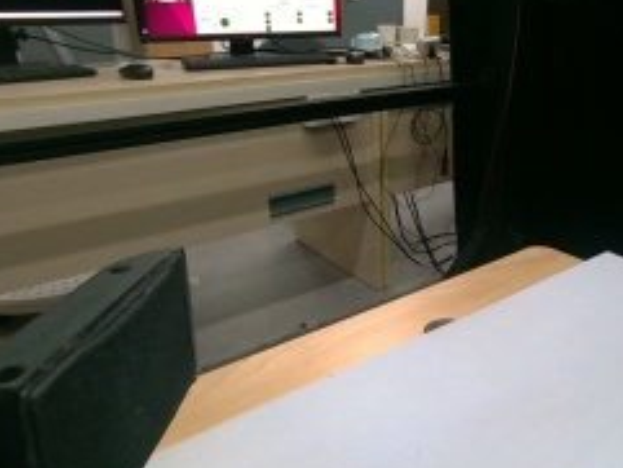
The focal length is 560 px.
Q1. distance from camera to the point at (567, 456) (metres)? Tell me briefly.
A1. 0.36 m, roughly.

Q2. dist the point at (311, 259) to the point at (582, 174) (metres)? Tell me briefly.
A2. Straight line: 1.04 m.

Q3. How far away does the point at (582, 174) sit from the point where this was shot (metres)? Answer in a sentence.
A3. I'd say 1.48 m.

